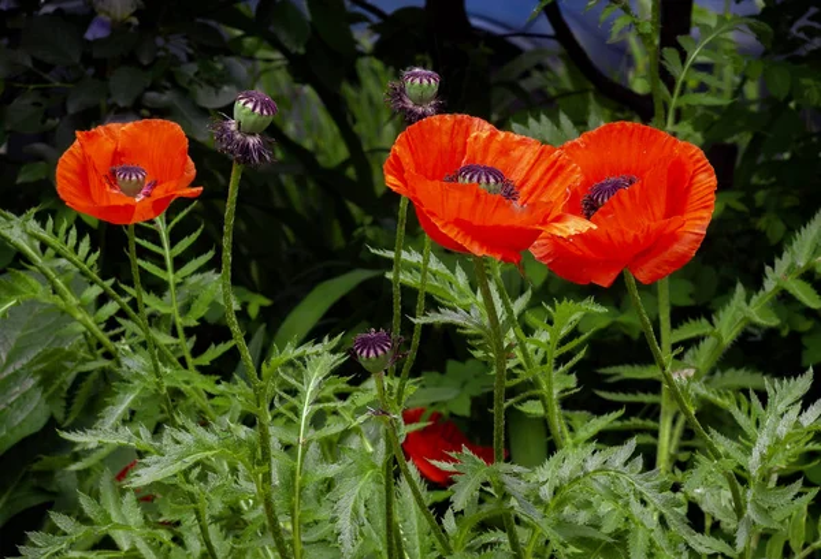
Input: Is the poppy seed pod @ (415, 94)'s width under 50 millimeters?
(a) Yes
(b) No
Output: (a)
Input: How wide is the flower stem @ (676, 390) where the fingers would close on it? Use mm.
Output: 5 millimeters
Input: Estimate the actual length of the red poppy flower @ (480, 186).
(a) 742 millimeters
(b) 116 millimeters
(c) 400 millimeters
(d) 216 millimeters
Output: (b)
